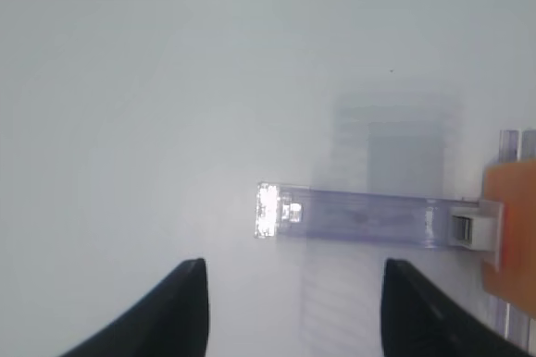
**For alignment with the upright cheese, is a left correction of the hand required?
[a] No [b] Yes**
[a] No

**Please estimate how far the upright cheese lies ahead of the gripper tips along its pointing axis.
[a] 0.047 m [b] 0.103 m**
[b] 0.103 m

